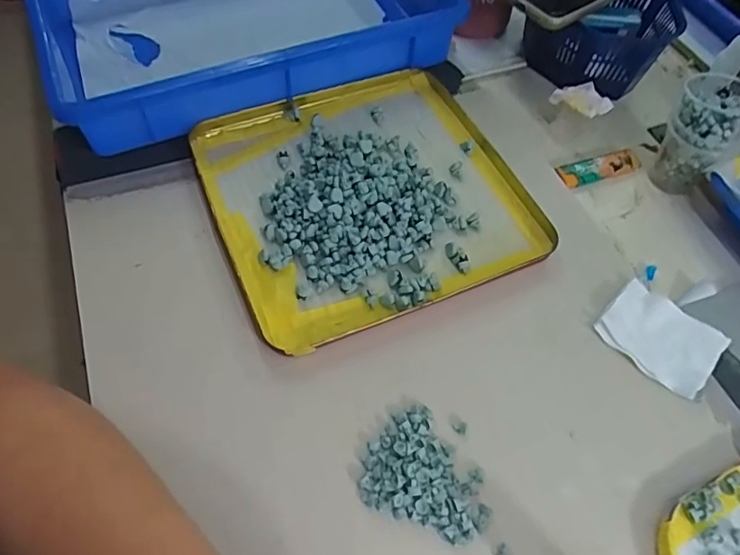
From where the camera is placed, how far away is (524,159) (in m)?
0.498

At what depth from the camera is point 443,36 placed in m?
0.528

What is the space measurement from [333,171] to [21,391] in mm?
264

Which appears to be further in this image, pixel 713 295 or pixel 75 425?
pixel 713 295

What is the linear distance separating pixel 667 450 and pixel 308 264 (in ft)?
0.897

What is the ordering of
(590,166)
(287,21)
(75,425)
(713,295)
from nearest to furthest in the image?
1. (75,425)
2. (713,295)
3. (590,166)
4. (287,21)

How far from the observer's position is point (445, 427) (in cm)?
35.8

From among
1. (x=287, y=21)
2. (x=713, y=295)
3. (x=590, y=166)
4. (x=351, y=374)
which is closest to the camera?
(x=351, y=374)

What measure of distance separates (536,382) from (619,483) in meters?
0.078

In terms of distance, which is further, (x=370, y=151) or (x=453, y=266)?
(x=370, y=151)

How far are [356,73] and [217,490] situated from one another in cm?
37.8

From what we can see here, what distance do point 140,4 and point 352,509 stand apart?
23.27 inches

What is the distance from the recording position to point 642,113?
1.857 ft

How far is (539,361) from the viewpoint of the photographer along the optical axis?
0.385m

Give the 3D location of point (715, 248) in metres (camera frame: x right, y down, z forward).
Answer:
(0.286, -0.024, 0.457)

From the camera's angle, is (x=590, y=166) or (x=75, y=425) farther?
(x=590, y=166)

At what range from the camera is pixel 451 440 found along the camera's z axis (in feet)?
1.156

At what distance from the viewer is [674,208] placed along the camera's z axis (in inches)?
19.05

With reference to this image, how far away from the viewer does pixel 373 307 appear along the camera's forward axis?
401mm

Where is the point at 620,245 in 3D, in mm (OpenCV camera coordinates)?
(207, -26, 456)

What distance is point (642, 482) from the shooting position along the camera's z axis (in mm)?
346

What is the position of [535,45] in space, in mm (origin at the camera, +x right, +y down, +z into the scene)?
(174, -244, 579)

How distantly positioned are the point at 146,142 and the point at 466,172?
0.281 meters
